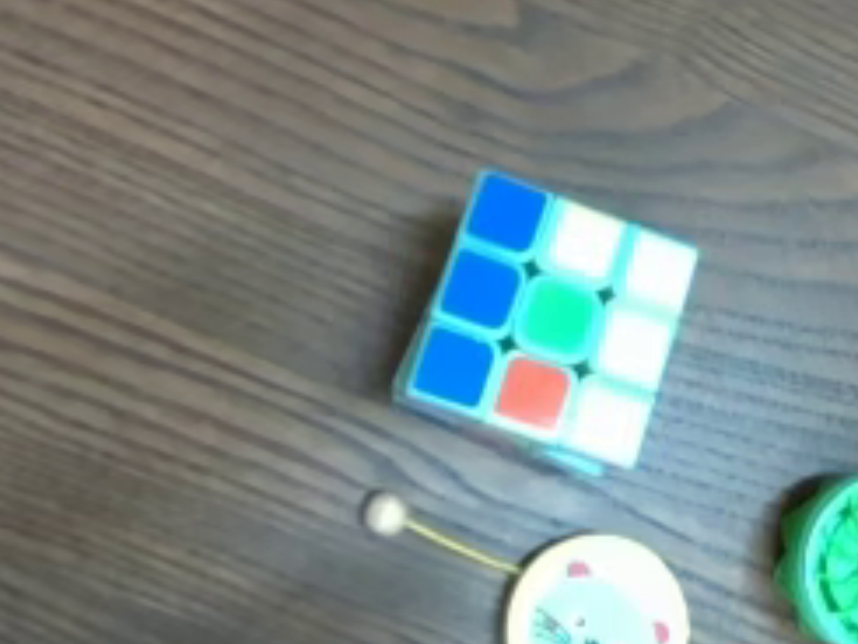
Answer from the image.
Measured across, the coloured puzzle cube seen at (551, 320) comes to 5.5 cm.
